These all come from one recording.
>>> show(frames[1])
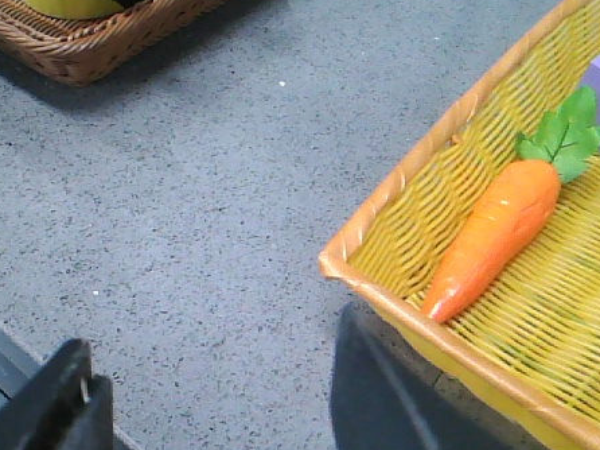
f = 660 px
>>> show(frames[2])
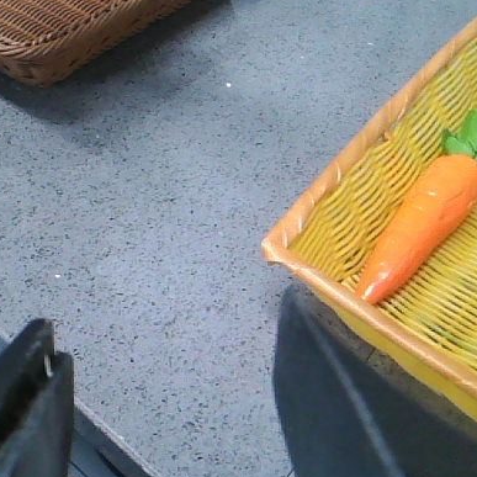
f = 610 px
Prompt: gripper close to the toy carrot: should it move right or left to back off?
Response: Left.

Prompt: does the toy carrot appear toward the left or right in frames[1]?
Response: Right.

